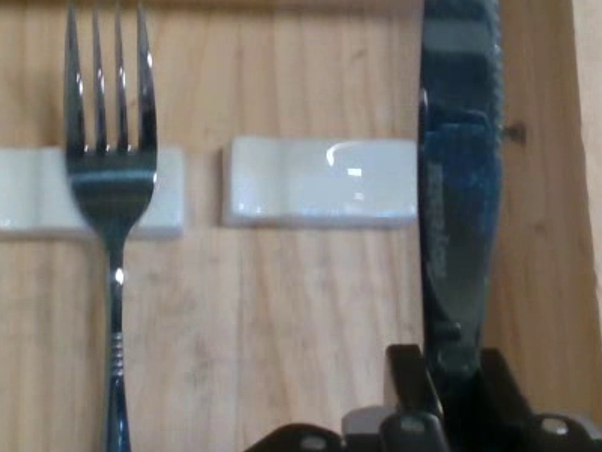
The real-world distance between the point at 244,0 and the fork @ 110,177 is approximately 97mm.
Between the knife @ 459,145 and the point at 149,151, the nearer to the camera turns out to be the knife @ 459,145.
The z-distance from the camera to the fork @ 110,177 is 333mm.
The z-distance from the camera to the point at 158,324 is 348mm.
From the lens, the point at 244,0 is about 374mm away.
The distance from the camera to the point at 470,36 comes out to 171mm.
The distance from the point at 149,151 to the knife @ 459,145 is 187mm.
